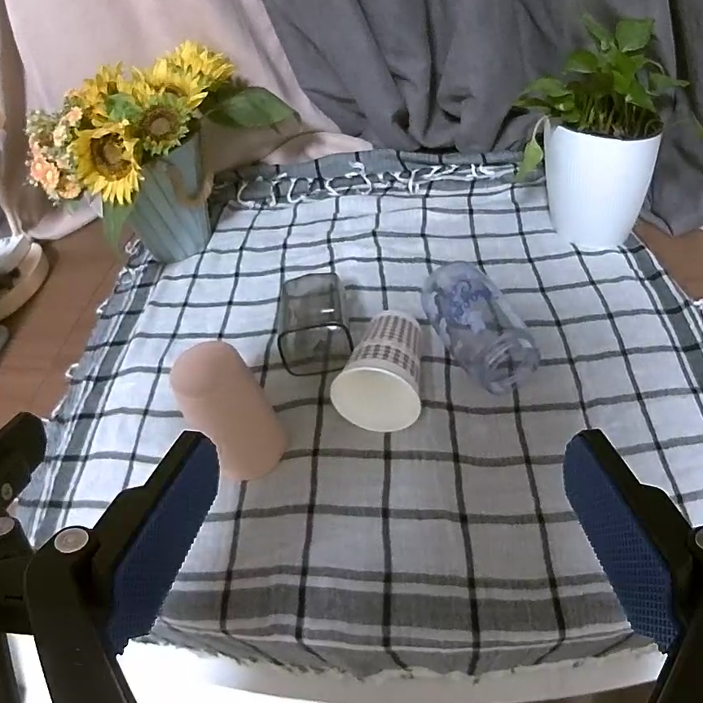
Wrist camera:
### Scanning the photo from right to left, which object comes up first: the plain pinkish-tan cup at pixel (x=221, y=401) or the patterned paper cup at pixel (x=375, y=393)?
The patterned paper cup

### If I want to set a napkin beside the white planter on the side away from the plain pinkish-tan cup at pixel (x=221, y=401), which side of the white planter is that in the image, left or right?
Right

### Switching this landscape shot to portrait by rotating it 90 degrees to the left, is the white planter above or below the patterned paper cup at pixel (x=375, y=393)?
Above

### Which side of the frame, left or right, is free of the green plant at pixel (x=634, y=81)?
Left

### Stretching a string straight from the camera to each, which of the white planter or the plain pinkish-tan cup at pixel (x=221, y=401) needs less string?
The plain pinkish-tan cup

